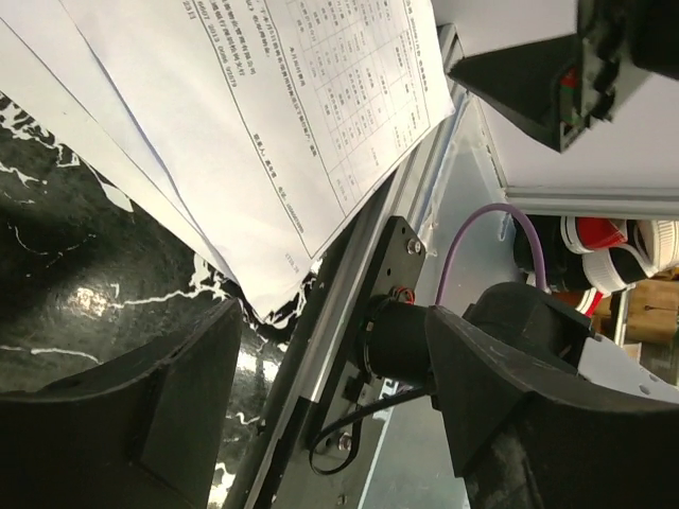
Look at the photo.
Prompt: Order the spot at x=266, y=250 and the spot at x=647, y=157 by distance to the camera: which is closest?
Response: the spot at x=266, y=250

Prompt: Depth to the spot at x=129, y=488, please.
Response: 7.2 centimetres

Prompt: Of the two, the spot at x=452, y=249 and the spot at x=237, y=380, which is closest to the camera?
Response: the spot at x=237, y=380

